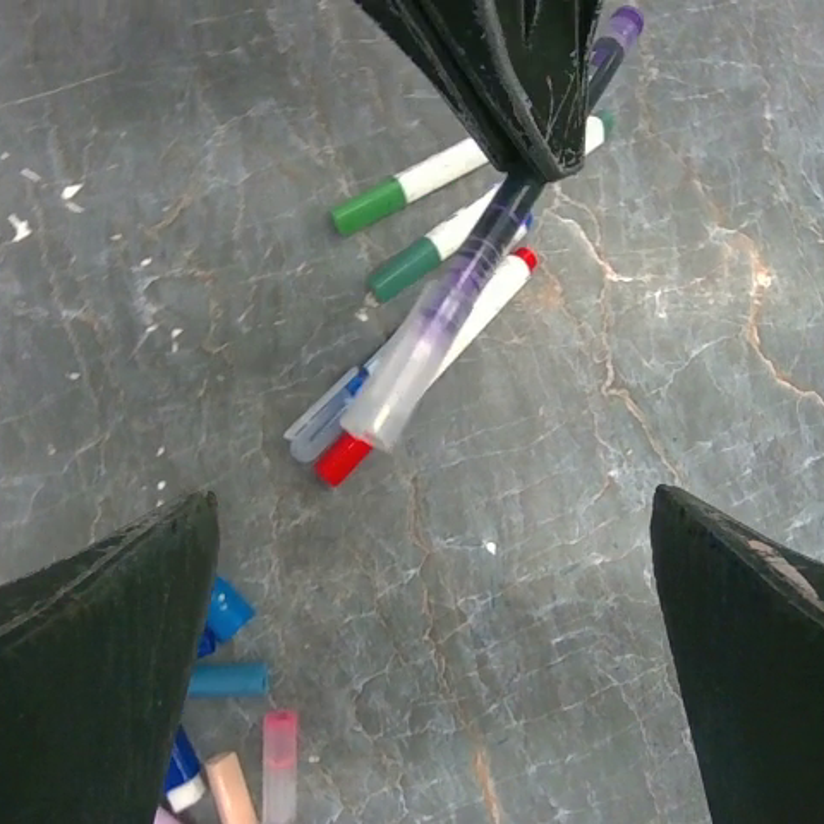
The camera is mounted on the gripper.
Approach-axis distance from fingertips to the dark blue pen cap at pixel (230, 610), please. A rough figure will do. Approximately 0.04 m
